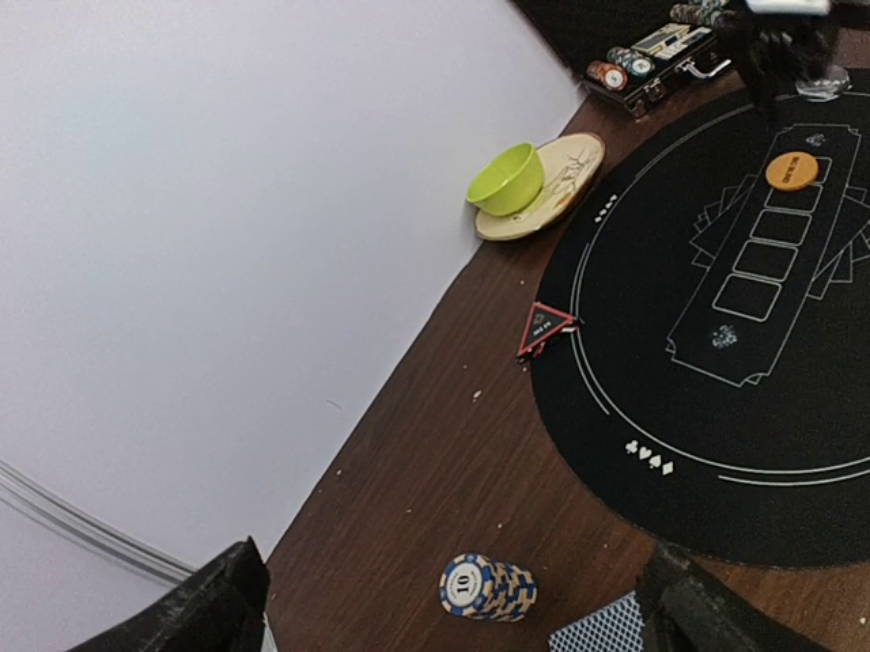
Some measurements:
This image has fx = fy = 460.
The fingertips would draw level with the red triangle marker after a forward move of 12.3 in.
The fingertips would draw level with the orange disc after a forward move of 10.3 in.
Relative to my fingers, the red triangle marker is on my right.
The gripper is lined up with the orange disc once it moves 11.2 in right and 3.8 in up.
